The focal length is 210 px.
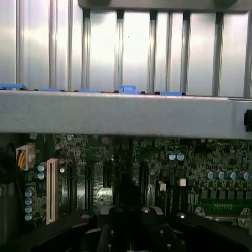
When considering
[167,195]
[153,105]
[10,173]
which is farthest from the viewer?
[167,195]

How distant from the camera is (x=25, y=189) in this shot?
228mm

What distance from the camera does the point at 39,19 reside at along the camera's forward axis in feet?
0.775

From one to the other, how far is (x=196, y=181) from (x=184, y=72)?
0.129 meters

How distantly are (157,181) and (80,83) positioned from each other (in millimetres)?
145

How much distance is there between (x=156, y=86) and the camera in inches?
9.90

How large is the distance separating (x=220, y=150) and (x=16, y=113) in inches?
8.77

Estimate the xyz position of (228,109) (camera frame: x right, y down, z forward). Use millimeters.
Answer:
(41, -7, 85)

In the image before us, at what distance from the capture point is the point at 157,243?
0.077 meters

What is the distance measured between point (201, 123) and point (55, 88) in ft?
0.659

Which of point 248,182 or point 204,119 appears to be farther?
point 248,182

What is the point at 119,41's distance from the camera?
9.69 inches

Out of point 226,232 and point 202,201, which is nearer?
point 226,232

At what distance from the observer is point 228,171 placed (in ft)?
0.790

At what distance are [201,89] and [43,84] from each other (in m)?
0.189

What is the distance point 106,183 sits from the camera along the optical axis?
23.3 cm

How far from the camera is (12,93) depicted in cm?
7.8

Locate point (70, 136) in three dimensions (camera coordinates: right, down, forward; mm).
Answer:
(-62, 12, 229)

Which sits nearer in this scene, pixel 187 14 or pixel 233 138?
pixel 233 138

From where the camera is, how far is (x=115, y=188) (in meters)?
0.234

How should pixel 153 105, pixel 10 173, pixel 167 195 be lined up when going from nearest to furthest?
pixel 153 105 < pixel 10 173 < pixel 167 195

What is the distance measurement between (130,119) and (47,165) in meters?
0.167

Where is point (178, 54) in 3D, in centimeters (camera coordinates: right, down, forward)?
(6.3, -8.6, 25.1)
